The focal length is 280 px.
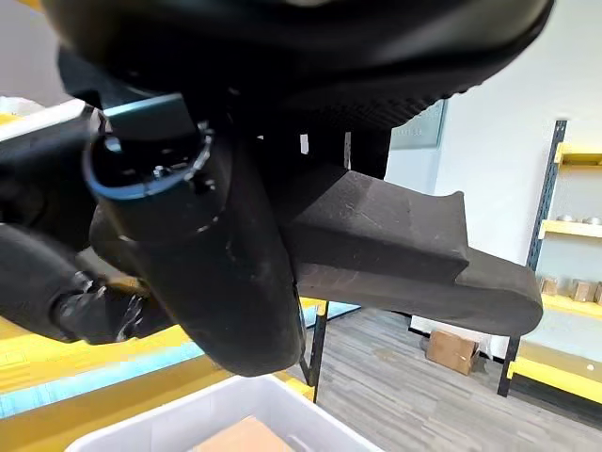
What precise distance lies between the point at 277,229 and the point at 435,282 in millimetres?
58

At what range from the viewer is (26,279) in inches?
4.77

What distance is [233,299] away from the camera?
72 millimetres

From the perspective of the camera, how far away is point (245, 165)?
63mm

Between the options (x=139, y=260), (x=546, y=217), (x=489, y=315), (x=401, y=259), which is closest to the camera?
(x=139, y=260)

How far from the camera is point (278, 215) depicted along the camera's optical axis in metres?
0.07

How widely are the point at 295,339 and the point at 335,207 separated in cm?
4.1

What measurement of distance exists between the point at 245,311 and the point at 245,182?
34 millimetres

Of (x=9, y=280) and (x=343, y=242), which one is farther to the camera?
(x=9, y=280)

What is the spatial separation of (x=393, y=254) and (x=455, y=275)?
2.9cm

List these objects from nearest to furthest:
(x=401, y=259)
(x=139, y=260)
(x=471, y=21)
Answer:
(x=471, y=21) → (x=139, y=260) → (x=401, y=259)

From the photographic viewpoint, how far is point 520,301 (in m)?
0.12

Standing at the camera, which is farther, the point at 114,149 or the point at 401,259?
the point at 401,259

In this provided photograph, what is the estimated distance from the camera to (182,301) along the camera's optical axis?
0.07 metres

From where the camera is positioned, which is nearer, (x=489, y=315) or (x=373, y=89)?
(x=373, y=89)

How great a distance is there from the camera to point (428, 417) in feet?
4.47

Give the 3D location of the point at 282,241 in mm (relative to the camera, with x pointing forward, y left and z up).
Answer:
(74, 5, -2)

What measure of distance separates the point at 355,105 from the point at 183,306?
6.2 centimetres

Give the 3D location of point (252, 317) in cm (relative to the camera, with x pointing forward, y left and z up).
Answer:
(7.6, 1.3, -2.2)

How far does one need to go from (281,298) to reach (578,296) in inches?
79.91

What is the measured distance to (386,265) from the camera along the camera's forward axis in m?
0.09

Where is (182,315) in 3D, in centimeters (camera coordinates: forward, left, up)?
(7.4, 3.1, -2.1)

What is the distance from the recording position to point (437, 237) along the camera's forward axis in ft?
0.30
